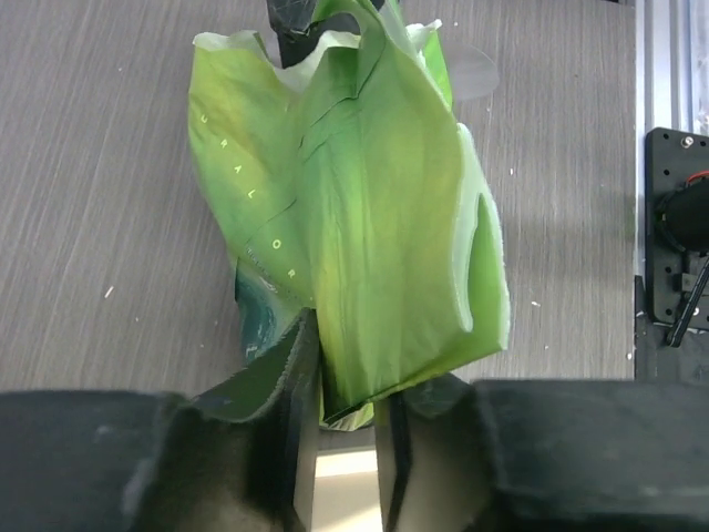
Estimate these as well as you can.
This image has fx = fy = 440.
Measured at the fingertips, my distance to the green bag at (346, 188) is 5.3 centimeters.
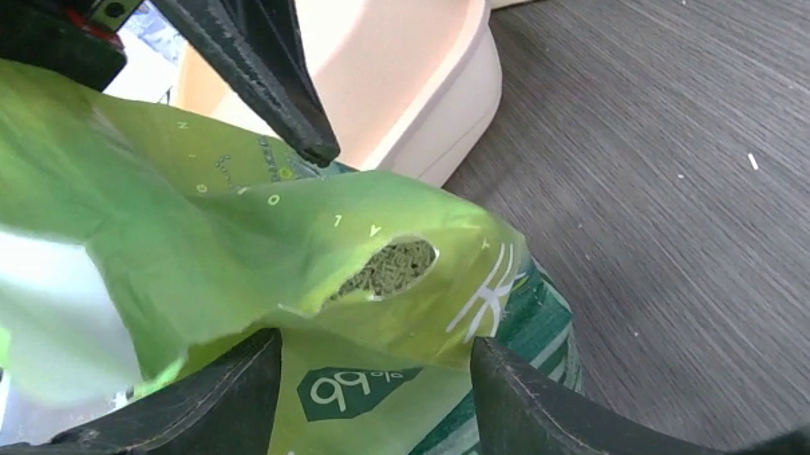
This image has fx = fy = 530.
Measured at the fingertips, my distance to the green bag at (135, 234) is 6.8 centimeters.
